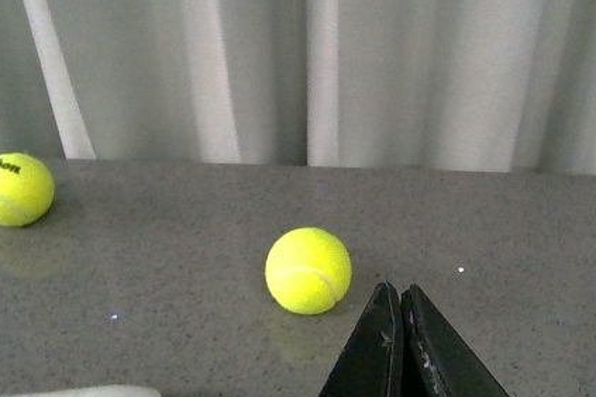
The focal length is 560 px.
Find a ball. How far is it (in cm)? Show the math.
Position in the image: (309, 265)
Endpoints: (265, 271), (351, 271)
Size in pixels = 351 - 265 = 86 px
Physical size ≈ 6.7 cm
Depth = focal length × physical size / size in pixels = 560 × 6.7 / 86 = 43.6 cm
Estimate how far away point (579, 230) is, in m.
0.57
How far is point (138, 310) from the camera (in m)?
0.46
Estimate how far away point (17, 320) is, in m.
0.45
